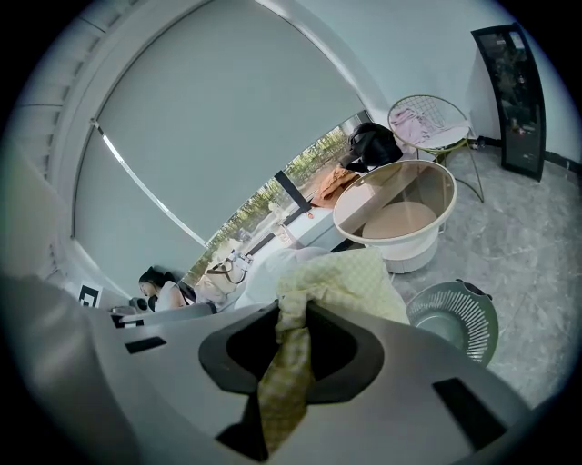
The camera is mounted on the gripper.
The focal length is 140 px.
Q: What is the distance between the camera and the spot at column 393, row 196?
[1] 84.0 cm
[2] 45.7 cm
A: [1]
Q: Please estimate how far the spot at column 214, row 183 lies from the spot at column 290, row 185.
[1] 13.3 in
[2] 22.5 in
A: [2]
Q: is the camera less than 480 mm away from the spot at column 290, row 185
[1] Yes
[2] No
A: [2]
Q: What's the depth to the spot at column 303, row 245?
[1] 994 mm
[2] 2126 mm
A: [1]
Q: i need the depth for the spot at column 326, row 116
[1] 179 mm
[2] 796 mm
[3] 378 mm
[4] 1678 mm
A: [2]
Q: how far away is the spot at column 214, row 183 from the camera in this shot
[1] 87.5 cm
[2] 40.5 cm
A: [1]
